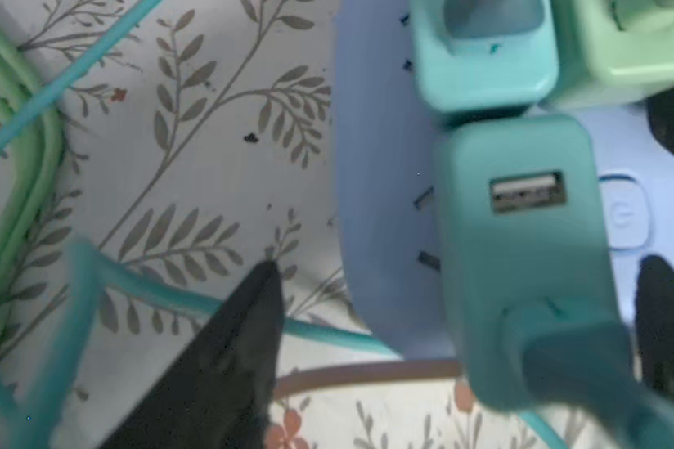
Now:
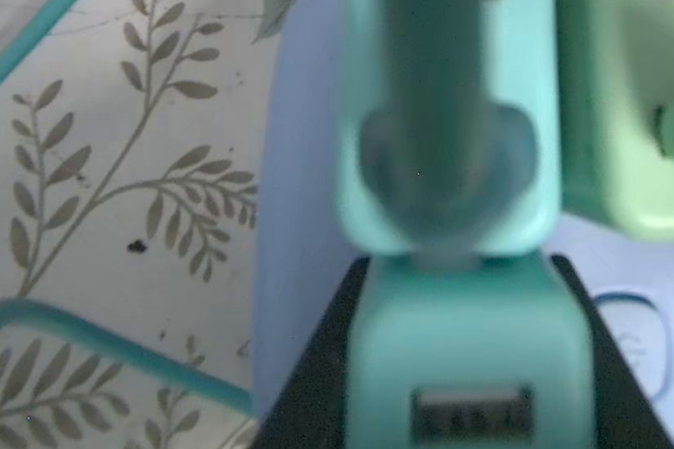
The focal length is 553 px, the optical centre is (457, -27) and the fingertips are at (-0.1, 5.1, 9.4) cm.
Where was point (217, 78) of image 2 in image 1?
[314, 15]
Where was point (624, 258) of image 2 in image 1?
[614, 149]
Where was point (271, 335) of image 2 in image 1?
[352, 198]
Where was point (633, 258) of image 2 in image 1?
[620, 149]
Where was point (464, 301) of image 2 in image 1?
[514, 125]
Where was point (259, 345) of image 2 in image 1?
[344, 210]
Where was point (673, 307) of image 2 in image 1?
[651, 184]
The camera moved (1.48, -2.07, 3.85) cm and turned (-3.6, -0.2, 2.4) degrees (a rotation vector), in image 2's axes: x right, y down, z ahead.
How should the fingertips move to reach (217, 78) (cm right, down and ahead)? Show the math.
Same point in image 1: (314, 15)
Lens distortion: small
Without the rotation = (314, 15) rotated by (3.6, 0.2, -2.4) degrees = (318, -14)
Parallax in x = 318 - 217 = 101 px
Pixels from centre = 318 - 457 = -139 px
Depth = (focal length · move right - pixels from centre · move ahead) / parallax = (553 · 1.48 - (-139) · 3.85) / 101 = (818.44 - (-535.15)) / 101 = 1353.59 / 101 = 13.4 cm
Right of the camera = (x - centre x) · depth / focal length = (217 - 457) · 13.4 / 553 = -5.8 cm
Down from the camera = (y - centre y) · depth / focal length = (78 - (-27)) · 13.4 / 553 = 2.5 cm
Offset = (right, down, depth) - fingertips = (-5.8, 2.5, 13.4) - (-0.1, 5.1, 9.4) = (-5.7, -2.6, 4.0) cm
Between the fingers? no
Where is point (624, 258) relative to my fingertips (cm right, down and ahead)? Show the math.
Same point in image 1: (614, 149)
Lens distortion: small
Without the rotation = (614, 149) rotated by (3.6, 0.2, -2.4) degrees = (620, 105)
Parallax in y = 105 - 258 = -153 px
Pixels from centre = 105 - (-27) = 132 px
Depth = (focal length · move down - pixels from centre · move ahead) / parallax = (553 · (-2.07) - 132 · 3.85) / (-153) = (-1144.71 - 508.2) / (-153) = -1652.91 / (-153) = 10.8 cm
Right of the camera ≈ 3.3 cm
Down from the camera ≈ 5.2 cm
Offset = (right, down, depth) - fingertips = (3.3, 5.2, 10.8) - (-0.1, 5.1, 9.4) = (3.4, 0.1, 1.4) cm
Between the fingers? maybe
